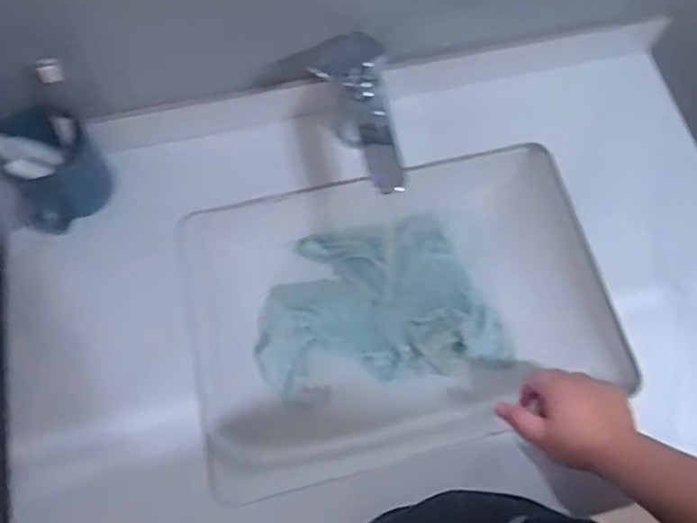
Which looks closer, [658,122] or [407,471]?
[407,471]

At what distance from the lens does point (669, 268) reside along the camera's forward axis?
2.240ft

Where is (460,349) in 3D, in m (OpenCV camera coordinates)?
(0.134, 0.102, 0.759)

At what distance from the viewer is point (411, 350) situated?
0.768 meters

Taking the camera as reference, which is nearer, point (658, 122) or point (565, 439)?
point (565, 439)

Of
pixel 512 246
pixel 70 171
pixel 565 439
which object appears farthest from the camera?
pixel 512 246

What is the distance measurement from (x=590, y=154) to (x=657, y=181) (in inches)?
3.14

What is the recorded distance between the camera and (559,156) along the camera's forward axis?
71.6cm

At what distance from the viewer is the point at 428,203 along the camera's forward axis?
0.818 meters

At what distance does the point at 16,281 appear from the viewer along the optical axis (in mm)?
657

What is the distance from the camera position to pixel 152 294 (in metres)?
0.680

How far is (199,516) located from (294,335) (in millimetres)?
220

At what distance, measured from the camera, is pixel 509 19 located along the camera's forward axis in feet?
3.134

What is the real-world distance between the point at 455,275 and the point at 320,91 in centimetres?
28.6

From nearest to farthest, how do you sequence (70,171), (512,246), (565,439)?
(565,439), (70,171), (512,246)

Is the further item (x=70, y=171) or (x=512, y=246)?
(x=512, y=246)

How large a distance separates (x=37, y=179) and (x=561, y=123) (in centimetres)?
56.5

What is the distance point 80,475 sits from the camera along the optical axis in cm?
62.1

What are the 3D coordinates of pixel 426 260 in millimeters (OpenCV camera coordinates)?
(102, -3, 814)

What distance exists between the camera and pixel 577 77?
2.272 feet

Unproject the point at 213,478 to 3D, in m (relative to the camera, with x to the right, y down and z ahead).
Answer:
(-0.127, 0.204, 0.637)

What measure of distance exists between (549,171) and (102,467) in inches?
22.15

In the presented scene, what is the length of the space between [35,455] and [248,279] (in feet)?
0.920
